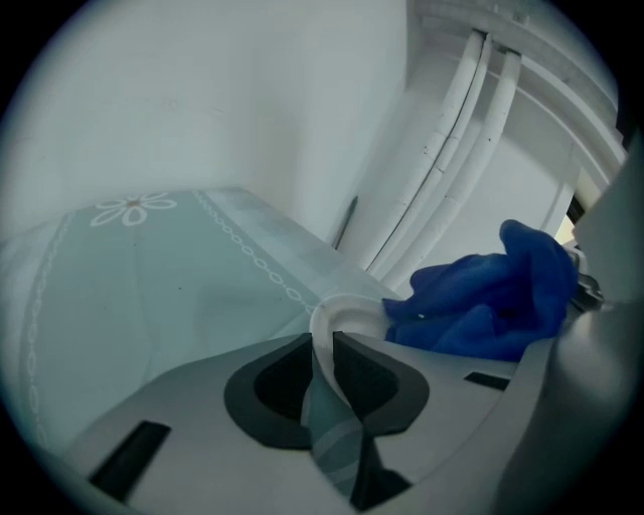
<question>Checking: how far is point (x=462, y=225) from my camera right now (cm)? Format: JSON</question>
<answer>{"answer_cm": 51.1}</answer>
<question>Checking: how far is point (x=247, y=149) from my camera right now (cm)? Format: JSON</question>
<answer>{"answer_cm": 30.5}</answer>
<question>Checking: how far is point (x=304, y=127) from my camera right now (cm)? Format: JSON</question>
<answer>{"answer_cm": 37.2}</answer>
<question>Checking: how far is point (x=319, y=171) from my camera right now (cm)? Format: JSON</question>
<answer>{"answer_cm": 55.1}</answer>
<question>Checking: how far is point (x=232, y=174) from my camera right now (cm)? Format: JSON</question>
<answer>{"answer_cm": 32.2}</answer>
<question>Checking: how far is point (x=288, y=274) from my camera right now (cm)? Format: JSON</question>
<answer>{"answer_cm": 17.7}</answer>
